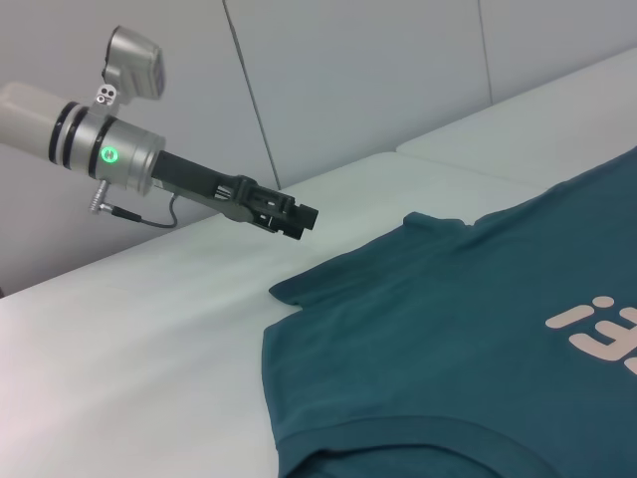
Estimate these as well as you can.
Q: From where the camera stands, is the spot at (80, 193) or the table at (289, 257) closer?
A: the table at (289, 257)
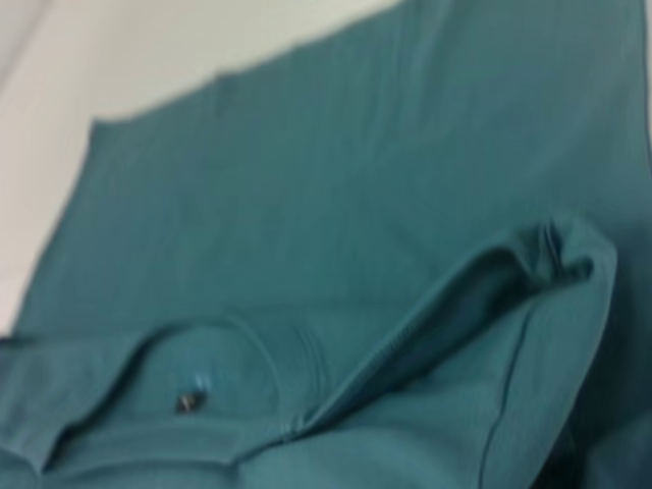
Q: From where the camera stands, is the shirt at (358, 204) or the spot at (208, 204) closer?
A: the shirt at (358, 204)
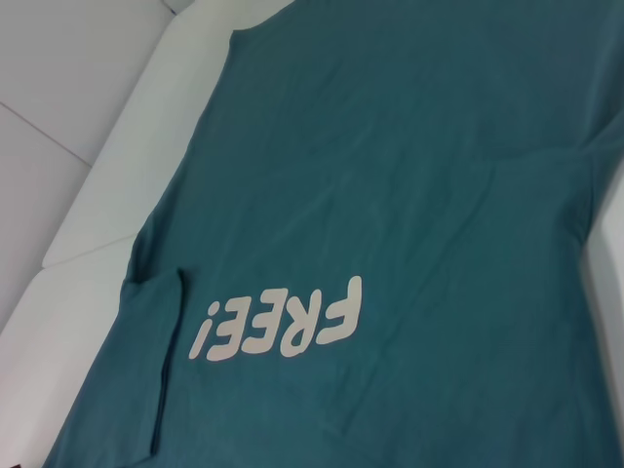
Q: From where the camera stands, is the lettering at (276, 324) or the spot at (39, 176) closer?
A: the lettering at (276, 324)
